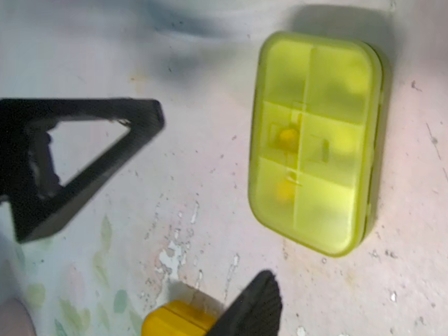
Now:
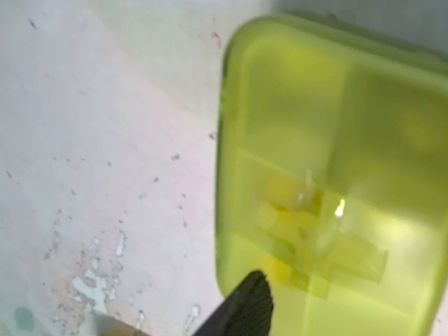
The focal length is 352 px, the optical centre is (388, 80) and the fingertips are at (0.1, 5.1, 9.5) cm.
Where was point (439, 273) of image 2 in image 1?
[363, 161]
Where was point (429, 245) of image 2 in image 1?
[357, 144]
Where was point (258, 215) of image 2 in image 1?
[271, 135]
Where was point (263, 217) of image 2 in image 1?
[273, 135]
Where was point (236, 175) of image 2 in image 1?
[263, 119]
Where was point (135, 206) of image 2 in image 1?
[207, 179]
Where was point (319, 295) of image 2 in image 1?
[300, 184]
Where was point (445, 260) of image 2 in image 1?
[365, 152]
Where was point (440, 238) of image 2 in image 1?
[361, 136]
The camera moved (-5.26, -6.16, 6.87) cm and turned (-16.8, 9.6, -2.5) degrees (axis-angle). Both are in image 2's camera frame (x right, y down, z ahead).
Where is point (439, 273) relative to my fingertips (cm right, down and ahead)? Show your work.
In image 1: (363, 161)
Lens distortion: small
Corrected for the turn = (363, 161) rotated by (16.8, -9.6, 2.5) degrees = (302, 54)
Parallax in y = 54 - 273 = -219 px
Pixels from centre = 54 - 80 = -26 px
Depth = (focal length * move down - pixels from centre * move ahead) / parallax = (352 * (-6.16) - (-26) * 6.87) / (-219) = (-2168.32 - (-178.62)) / (-219) = -1989.7 / (-219) = 9.1 cm
Right of the camera ~ 1.3 cm
Down from the camera ~ 4.6 cm
Offset = (right, down, depth) - fingertips = (1.3, 4.6, 9.1) - (0.1, 5.1, 9.5) = (1.2, -0.5, -0.4) cm
Would the fingertips close on that exact spot? yes
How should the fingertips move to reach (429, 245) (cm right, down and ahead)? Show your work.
In image 1: (357, 144)
Lens distortion: small
Corrected for the turn = (357, 144) rotated by (16.8, -9.6, 2.5) degrees = (296, 37)
Parallax in y = 37 - 245 = -208 px
Pixels from centre = 37 - 80 = -43 px
Depth = (focal length * move down - pixels from centre * move ahead) / parallax = (352 * (-6.16) - (-43) * 6.87) / (-208) = (-2168.32 - (-295.41)) / (-208) = -1872.91 / (-208) = 9.0 cm
Right of the camera ~ 1.0 cm
Down from the camera ~ 3.9 cm
Offset = (right, down, depth) - fingertips = (1.0, 3.9, 9.0) - (0.1, 5.1, 9.5) = (0.9, -1.2, -0.5) cm
Would the fingertips close on that exact spot? maybe
